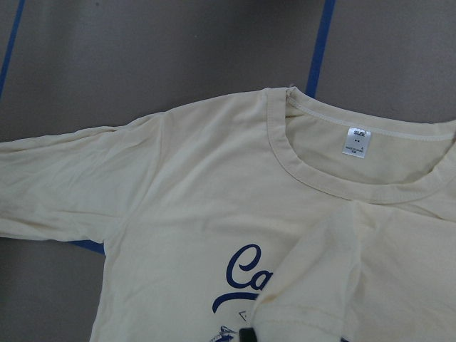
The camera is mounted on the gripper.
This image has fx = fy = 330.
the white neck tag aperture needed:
0.8 inches
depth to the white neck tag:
12.4 inches
